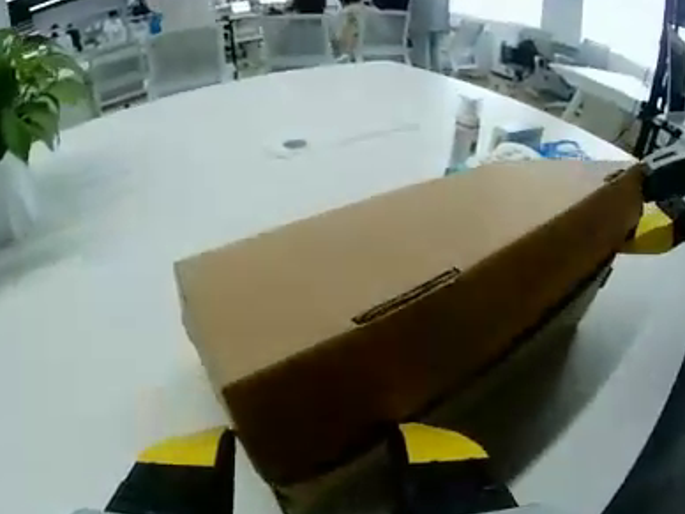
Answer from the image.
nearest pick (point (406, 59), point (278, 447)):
Point (278, 447).
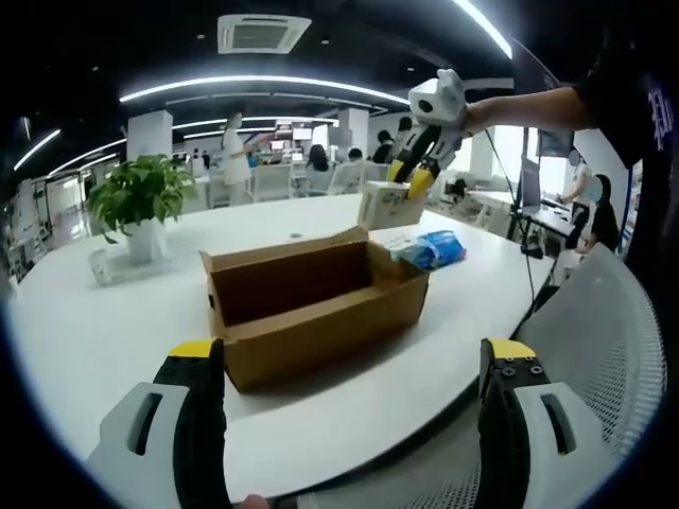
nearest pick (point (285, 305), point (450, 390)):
Point (450, 390).
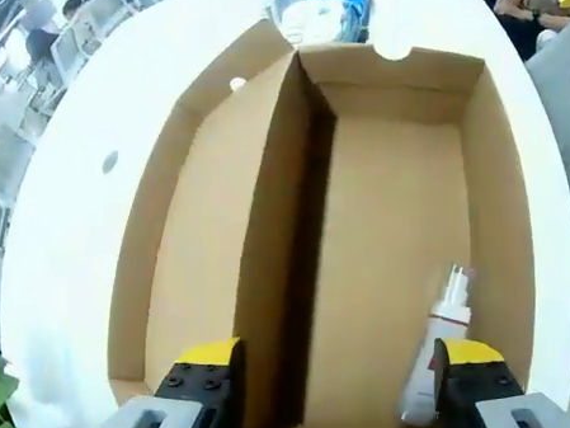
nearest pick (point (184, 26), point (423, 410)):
Point (423, 410).
